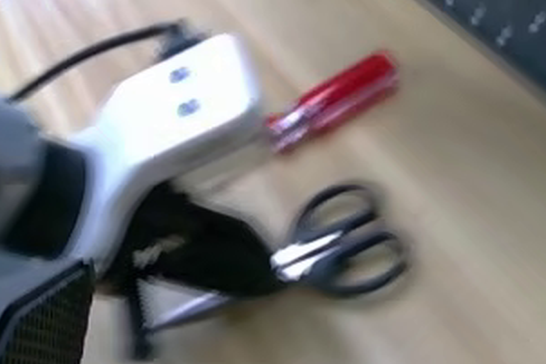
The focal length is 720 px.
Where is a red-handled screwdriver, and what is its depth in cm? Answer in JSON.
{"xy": [367, 82], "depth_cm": 41.5}
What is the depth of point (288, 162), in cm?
40.5
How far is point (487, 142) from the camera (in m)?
0.379
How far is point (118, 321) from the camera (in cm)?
36.9
